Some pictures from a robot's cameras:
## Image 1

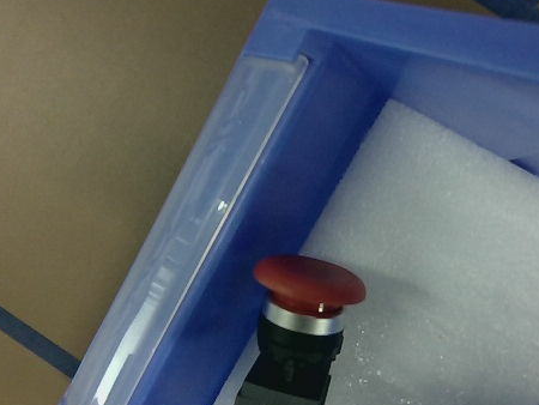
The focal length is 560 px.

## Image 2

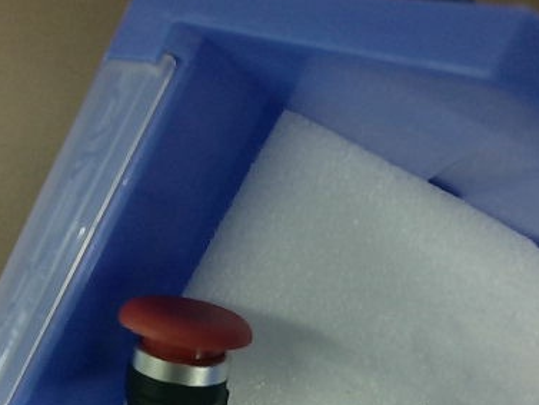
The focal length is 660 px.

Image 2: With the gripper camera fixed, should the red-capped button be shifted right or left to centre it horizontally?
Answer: right
